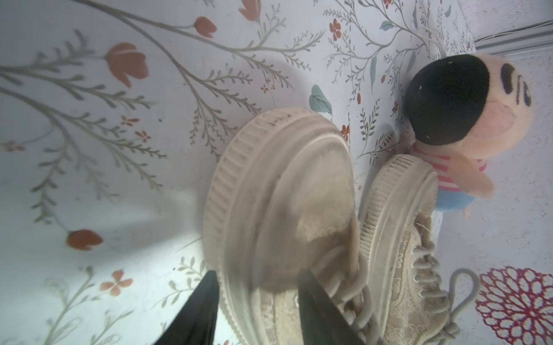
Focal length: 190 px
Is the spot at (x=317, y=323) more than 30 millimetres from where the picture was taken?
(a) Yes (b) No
(a)
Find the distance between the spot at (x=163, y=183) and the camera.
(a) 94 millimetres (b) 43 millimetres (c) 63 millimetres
(a)
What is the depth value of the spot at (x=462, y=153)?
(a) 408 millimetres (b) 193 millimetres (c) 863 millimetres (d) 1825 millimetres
(b)
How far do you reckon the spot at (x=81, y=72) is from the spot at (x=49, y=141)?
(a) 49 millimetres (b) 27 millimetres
(b)
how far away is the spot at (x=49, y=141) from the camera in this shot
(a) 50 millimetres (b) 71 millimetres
(b)
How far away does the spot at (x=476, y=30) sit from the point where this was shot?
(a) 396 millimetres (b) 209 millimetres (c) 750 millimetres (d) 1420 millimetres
(a)
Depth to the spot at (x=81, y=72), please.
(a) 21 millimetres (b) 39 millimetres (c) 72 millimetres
(c)
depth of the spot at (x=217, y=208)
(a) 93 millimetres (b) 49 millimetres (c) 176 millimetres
(a)
